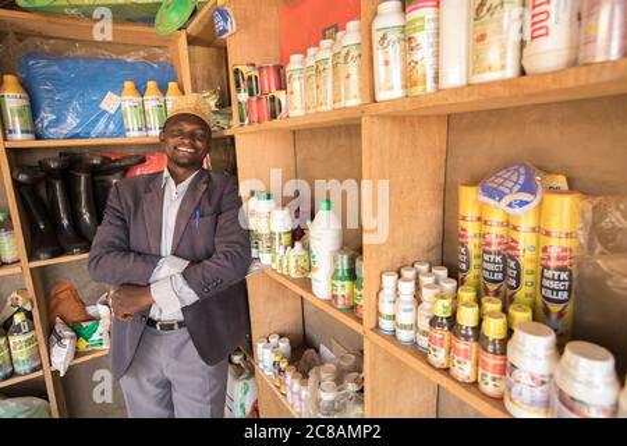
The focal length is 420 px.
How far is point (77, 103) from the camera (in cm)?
179.3
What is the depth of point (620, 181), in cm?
73.7
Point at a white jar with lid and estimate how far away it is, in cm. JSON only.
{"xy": [530, 371], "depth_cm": 68.3}
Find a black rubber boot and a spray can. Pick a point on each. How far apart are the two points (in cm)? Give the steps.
Black rubber boot: pixel (62, 205), depth ≈ 177.7 cm
Spray can: pixel (558, 261), depth ≈ 74.6 cm
Gap in the image plane ≈ 149.4 cm
Depth gap = 177.7 − 74.6 = 103.1 cm
Total distance = √(gap in the image plane² + depth gap²) = √(149.4² + 103.1²) = 181.5 cm
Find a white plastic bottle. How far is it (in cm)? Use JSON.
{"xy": [323, 248], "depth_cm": 108.7}
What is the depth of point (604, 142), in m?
0.75
